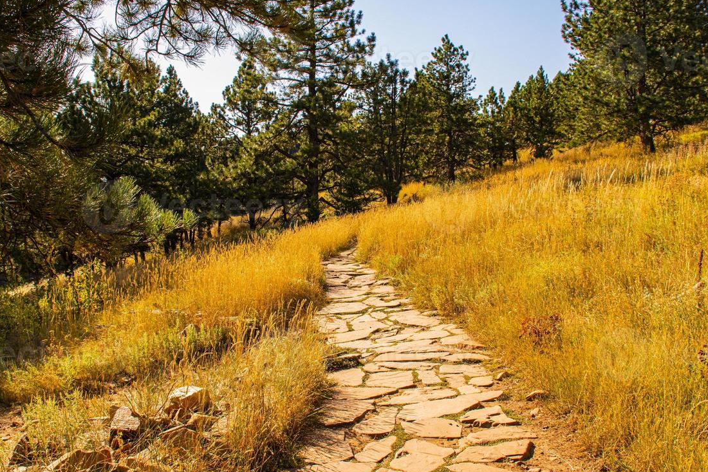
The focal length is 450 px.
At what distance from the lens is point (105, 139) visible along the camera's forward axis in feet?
10.7

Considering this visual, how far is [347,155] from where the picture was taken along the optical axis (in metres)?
17.1

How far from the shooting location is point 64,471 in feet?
6.11

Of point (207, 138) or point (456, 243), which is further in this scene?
point (207, 138)

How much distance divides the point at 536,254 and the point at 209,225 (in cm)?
2220

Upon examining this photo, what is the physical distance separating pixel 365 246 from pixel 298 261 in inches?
96.6

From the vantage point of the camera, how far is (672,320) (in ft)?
9.73

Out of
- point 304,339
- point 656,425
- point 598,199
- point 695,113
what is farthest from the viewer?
point 695,113

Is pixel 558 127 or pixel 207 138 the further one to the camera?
pixel 207 138

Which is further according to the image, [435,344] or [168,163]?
[168,163]

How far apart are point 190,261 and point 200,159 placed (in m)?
14.4

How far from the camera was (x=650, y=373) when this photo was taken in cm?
249

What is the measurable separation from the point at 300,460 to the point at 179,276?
14.1 feet

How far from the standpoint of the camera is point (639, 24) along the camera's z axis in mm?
13878

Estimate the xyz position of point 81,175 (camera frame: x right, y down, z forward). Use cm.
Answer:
(-221, -49, 343)

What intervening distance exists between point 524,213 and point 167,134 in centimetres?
1314

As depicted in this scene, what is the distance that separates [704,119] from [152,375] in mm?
17164

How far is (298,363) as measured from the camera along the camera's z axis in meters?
3.09

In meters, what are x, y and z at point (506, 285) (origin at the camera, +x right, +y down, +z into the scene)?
(1.50, 0.49, 4.56)

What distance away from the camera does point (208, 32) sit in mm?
3670

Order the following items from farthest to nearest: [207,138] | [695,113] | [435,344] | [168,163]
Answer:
[207,138] > [168,163] > [695,113] > [435,344]

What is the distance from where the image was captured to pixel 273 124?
1649 centimetres

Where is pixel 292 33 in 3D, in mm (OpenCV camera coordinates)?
(-518, -1672, 3619)
